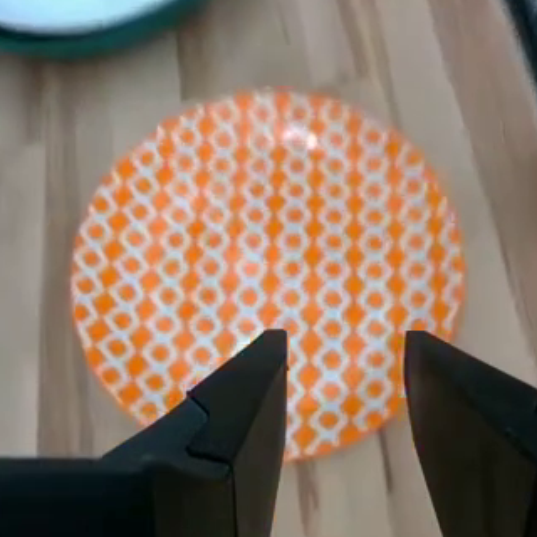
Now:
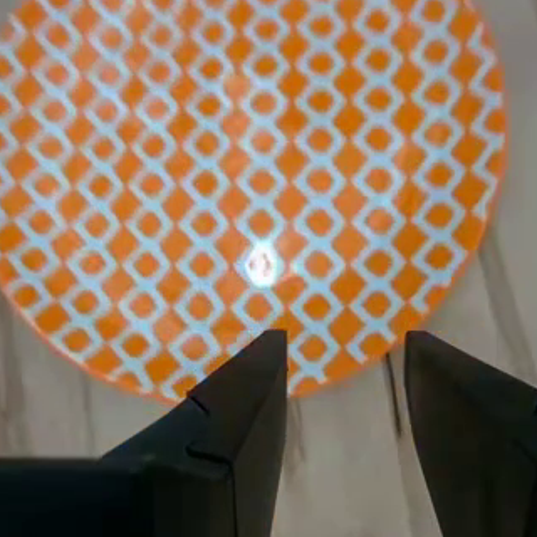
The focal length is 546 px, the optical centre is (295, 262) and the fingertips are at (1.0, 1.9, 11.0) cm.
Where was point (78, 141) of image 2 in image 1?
[152, 262]
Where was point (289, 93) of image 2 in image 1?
[311, 235]
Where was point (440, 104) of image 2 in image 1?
[418, 250]
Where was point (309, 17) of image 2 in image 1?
[326, 184]
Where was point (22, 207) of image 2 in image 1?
[109, 308]
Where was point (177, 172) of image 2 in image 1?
[227, 287]
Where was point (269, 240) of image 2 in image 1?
[295, 340]
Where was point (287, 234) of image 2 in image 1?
[309, 336]
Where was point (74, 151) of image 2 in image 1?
[149, 269]
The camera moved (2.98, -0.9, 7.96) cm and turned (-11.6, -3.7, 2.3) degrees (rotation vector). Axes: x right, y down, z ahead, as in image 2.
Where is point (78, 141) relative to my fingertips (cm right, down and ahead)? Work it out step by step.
Match in image 1: (152, 262)
Lens distortion: small
With the camera's turn undone = (152, 262) rotated by (11.6, 3.7, -2.3) degrees = (185, 156)
Disparity in x = 185 − 78 = 107 px
Pixels from centre = 185 − 295 = -110 px
Depth = (focal length × move right − pixels from centre × move ahead) / disparity = (546 × 2.98 − (-110) × 7.96) / 107 = (1627.08 − (-875.6)) / 107 = 2502.68 / 107 = 23.4 cm
Right of the camera = (x − centre x) × depth / focal length = (78 − 295) × 23.4 / 546 = -9.3 cm
Down from the camera = (y − centre y) × depth / focal length = (141 − 262) × 23.4 / 546 = -5.2 cm
Offset = (right, down, depth) − fingertips = (-9.3, -5.2, 23.4) − (1.0, 1.9, 11.0) = (-10.3, -7.1, 12.4) cm
Between the fingers? no
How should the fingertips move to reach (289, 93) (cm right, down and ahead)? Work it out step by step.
Match in image 1: (311, 235)
Lens distortion: small
With the camera's turn undone = (311, 235) rotated by (11.6, 3.7, -2.3) degrees = (344, 120)
Disparity in x = 344 − 289 = 55 px
Pixels from centre = 344 − 295 = 49 px
Depth = (focal length × move right − pixels from centre × move ahead) / disparity = (546 × 2.98 − 49 × 7.96) / 55 = (1627.08 − 390.04) / 55 = 1237.04 / 55 = 22.5 cm
Right of the camera = (x − centre x) × depth / focal length = (289 − 295) × 22.5 / 546 = -0.2 cm
Down from the camera = (y − centre y) × depth / focal length = (93 − 262) × 22.5 / 546 = -7.0 cm
Offset = (right, down, depth) − fingertips = (-0.2, -7.0, 22.5) − (1.0, 1.9, 11.0) = (-1.2, -8.9, 11.5) cm
Between the fingers? no
